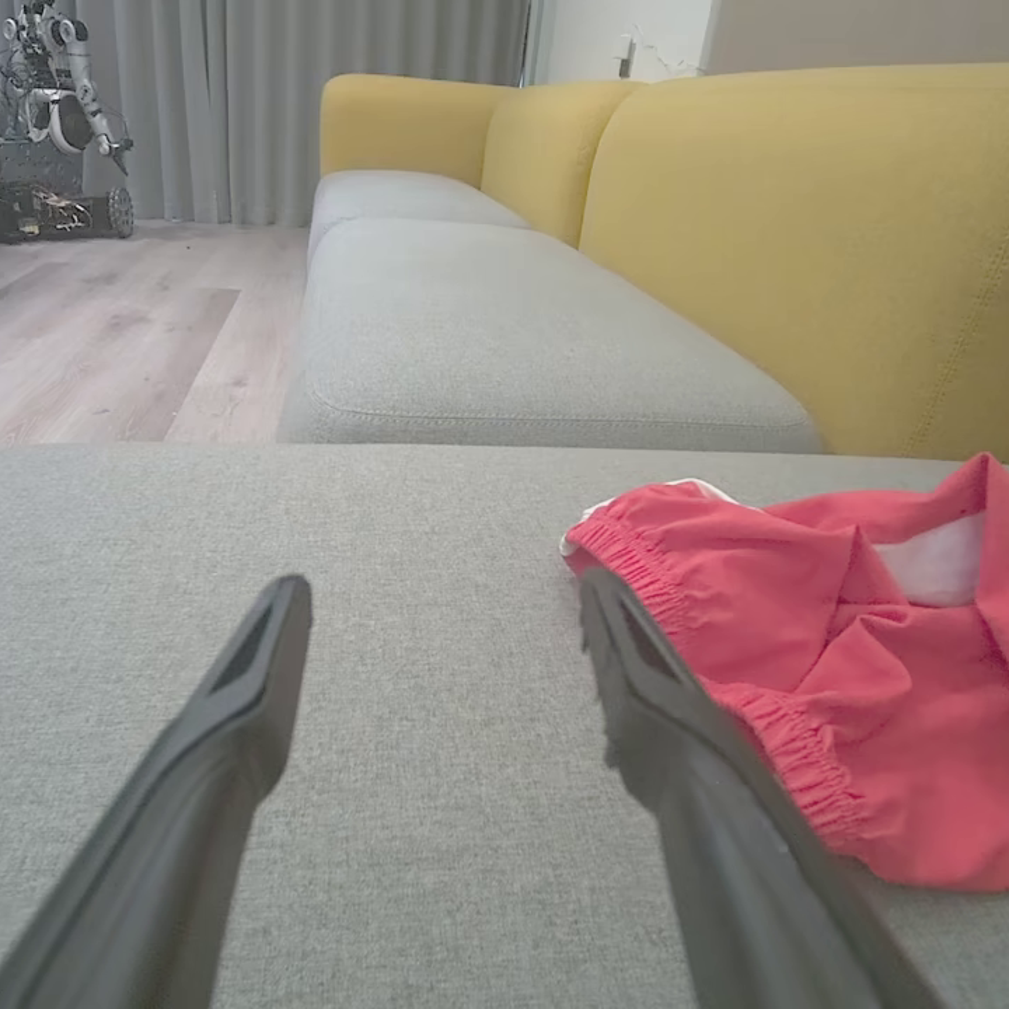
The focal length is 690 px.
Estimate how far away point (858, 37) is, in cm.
115.7
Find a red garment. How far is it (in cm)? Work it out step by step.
Pixel: (955, 646)
Endpoints: (939, 487), (975, 888)
Apparent size = sqrt((975 - 939)^2 + (888 - 487)^2) = 403 px
Physical size ≈ 13.8 cm
Distance from the camera = focal length * physical size / apparent size = 690 * 13.8 / 403 = 23.6 cm
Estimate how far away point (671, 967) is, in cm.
19.0
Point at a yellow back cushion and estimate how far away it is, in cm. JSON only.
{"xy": [955, 236], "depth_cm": 60.8}
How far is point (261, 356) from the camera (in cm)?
174.7
